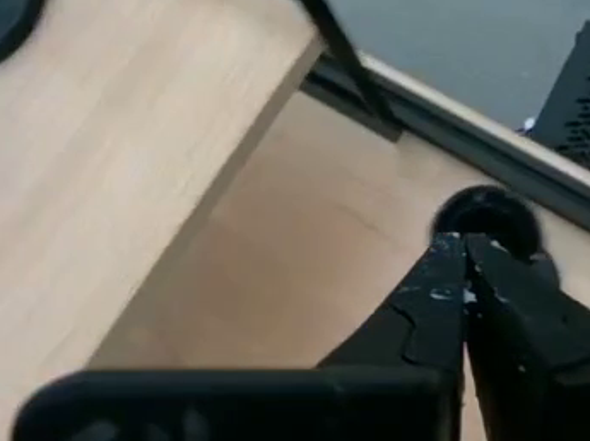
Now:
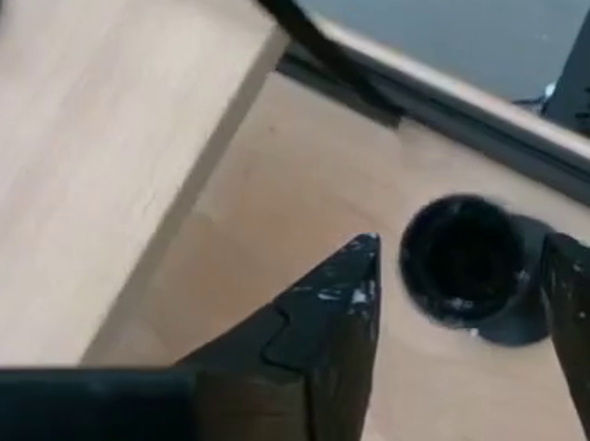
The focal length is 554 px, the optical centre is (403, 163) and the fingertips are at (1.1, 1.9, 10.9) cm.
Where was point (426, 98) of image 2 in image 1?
[430, 115]
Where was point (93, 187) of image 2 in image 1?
[129, 172]
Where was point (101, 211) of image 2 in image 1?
[136, 196]
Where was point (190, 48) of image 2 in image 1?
[231, 50]
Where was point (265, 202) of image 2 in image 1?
[268, 205]
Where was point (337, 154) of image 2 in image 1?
[341, 163]
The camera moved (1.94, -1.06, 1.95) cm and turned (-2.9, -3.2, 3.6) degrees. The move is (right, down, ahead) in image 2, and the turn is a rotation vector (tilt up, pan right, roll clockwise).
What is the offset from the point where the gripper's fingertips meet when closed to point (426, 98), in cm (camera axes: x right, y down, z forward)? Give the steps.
In image 1: (430, 115)
Lens distortion: small
Corrected for the turn = (430, 115) rotated by (2.9, 3.2, -3.6) degrees = (457, 84)
Shift in x = 457 - 426 = 31 px
Pixels from centre = 457 - 403 = 54 px
Depth = (focal length · move right - pixels from centre · move ahead) / shift = (554 · 1.94 - 54 · 1.95) / 31 = (1074.76 - 105.3) / 31 = 969.46 / 31 = 31.3 cm
Right of the camera = (x - centre x) · depth / focal length = (426 - 403) · 31.3 / 554 = 1.3 cm
Down from the camera = (y - centre y) · depth / focal length = (98 - 163) · 31.3 / 554 = -3.7 cm
Offset = (right, down, depth) - fingertips = (1.3, -3.7, 31.3) - (1.1, 1.9, 10.9) = (0.2, -5.6, 20.4) cm
Between the fingers? no
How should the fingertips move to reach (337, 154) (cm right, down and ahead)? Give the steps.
In image 1: (341, 163)
Lens distortion: small
Corrected for the turn = (341, 163) rotated by (2.9, 3.2, -3.6) degrees = (371, 138)
Shift in x = 371 - 337 = 34 px
Pixels from centre = 371 - 403 = -32 px
Depth = (focal length · move right - pixels from centre · move ahead) / shift = (554 · 1.94 - (-32) · 1.95) / 34 = (1074.76 - (-62.4)) / 34 = 1137.16 / 34 = 33.4 cm
Right of the camera = (x - centre x) · depth / focal length = (337 - 403) · 33.4 / 554 = -4.0 cm
Down from the camera = (y - centre y) · depth / focal length = (154 - 163) · 33.4 / 554 = -0.5 cm
Offset = (right, down, depth) - fingertips = (-4.0, -0.5, 33.4) - (1.1, 1.9, 10.9) = (-5.1, -2.4, 22.5) cm
Between the fingers? no
